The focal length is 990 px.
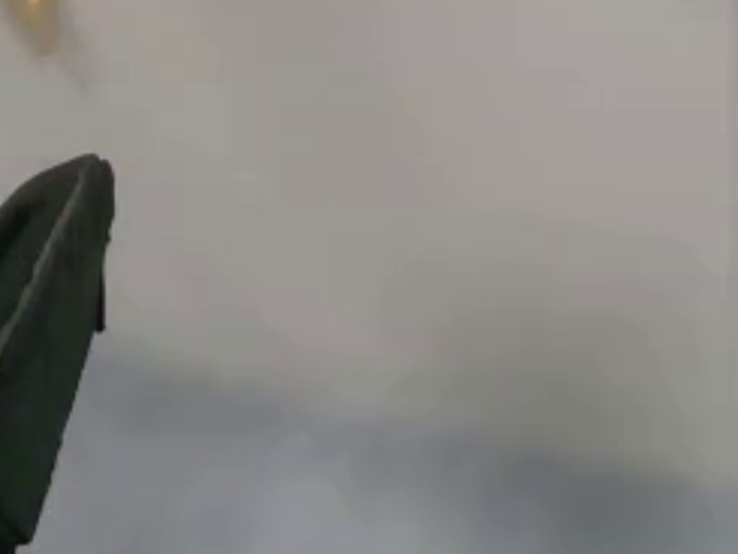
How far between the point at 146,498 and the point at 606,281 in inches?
24.71

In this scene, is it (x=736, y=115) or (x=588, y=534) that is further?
(x=588, y=534)

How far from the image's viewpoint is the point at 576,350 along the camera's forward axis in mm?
618

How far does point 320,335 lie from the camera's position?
2.380 feet

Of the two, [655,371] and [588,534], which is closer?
[655,371]

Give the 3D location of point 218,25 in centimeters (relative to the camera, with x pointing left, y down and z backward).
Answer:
(7.2, -12.2, -47.1)

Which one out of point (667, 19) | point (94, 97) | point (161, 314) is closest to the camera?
point (667, 19)

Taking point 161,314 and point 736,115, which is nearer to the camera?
point 736,115

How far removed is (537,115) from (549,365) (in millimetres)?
245

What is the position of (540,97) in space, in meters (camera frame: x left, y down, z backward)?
(-0.078, -0.082, -0.438)

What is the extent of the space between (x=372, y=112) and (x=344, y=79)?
24 mm

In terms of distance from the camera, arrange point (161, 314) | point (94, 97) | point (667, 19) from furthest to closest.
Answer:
point (161, 314) → point (94, 97) → point (667, 19)

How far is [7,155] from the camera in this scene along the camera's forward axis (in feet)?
2.152

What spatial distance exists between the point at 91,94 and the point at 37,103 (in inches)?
1.96

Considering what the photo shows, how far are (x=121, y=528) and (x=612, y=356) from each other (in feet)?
1.953

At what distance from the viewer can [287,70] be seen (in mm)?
482

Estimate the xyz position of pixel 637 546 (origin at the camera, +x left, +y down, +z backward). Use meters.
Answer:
(-0.224, 0.224, -0.822)

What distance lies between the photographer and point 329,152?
529 mm

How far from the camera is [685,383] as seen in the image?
23.96 inches

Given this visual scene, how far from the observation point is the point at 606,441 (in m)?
0.714

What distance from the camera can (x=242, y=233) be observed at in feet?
2.078

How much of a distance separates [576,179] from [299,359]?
0.353 meters

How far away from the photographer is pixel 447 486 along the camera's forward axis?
0.904 meters
